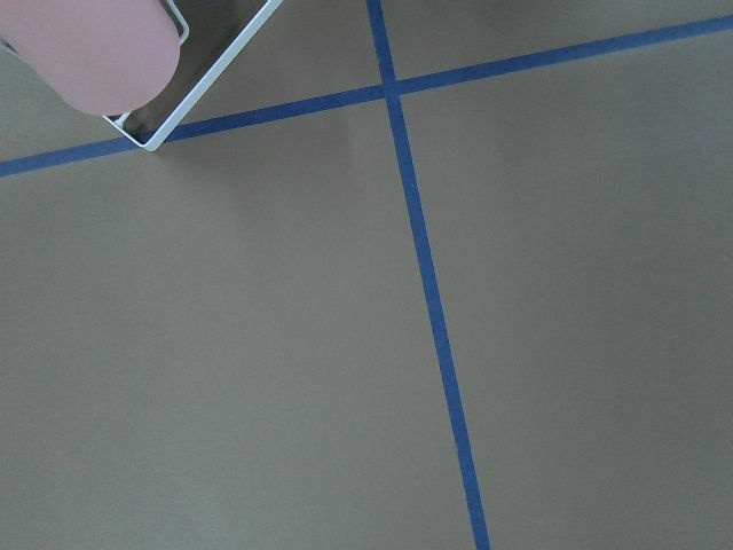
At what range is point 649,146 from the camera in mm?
369

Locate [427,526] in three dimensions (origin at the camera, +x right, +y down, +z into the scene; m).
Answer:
(0.043, 0.174, 0.374)

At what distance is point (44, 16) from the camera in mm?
242

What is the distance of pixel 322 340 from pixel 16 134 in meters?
0.259

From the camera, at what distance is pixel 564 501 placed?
37.3 centimetres

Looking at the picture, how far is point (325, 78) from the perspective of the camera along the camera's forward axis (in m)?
0.370

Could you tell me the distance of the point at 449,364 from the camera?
1.221ft

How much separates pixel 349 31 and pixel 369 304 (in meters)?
0.190

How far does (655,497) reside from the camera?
0.372m

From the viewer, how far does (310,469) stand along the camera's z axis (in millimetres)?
374

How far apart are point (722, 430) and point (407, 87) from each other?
0.325 meters

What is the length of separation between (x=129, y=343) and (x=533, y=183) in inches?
11.91

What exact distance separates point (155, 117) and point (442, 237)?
0.216 m

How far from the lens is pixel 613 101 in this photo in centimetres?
36.9

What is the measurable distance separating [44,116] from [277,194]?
0.173 m

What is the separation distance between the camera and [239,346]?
1.224 feet

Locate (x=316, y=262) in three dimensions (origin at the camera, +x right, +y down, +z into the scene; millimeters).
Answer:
(-35, -11, 372)

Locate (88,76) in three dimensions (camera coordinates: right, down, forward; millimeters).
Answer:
(-144, -105, 276)
